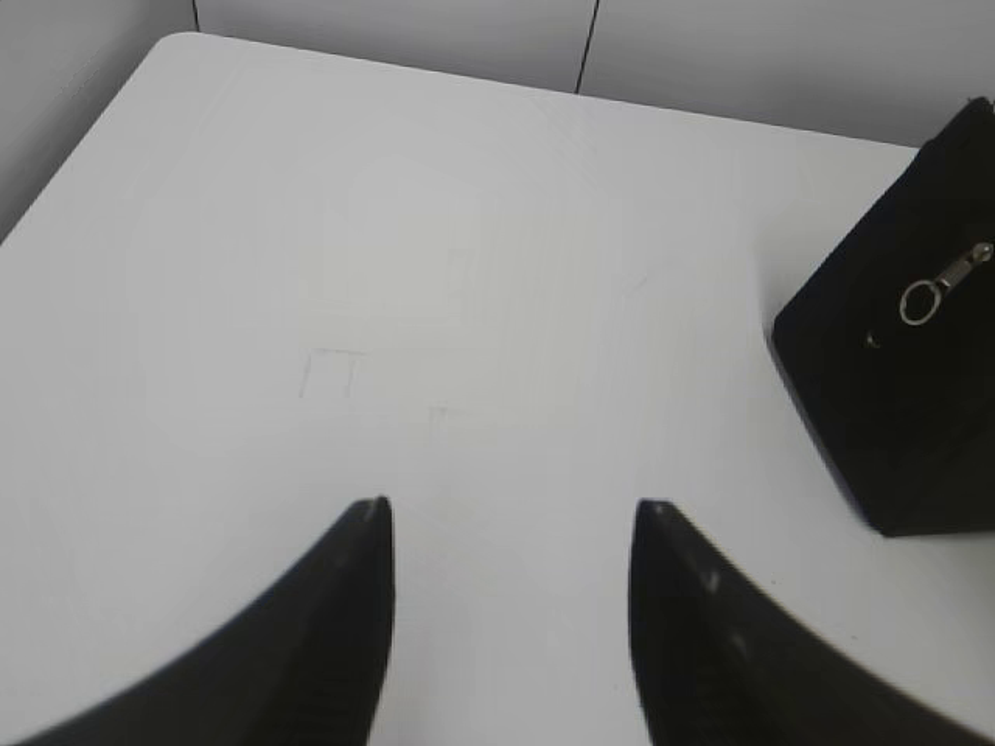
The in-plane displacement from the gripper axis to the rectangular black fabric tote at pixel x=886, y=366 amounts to 18.3 cm to the right and 6.5 cm down.
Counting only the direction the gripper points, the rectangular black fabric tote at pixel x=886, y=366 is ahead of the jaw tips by 24.7 cm.
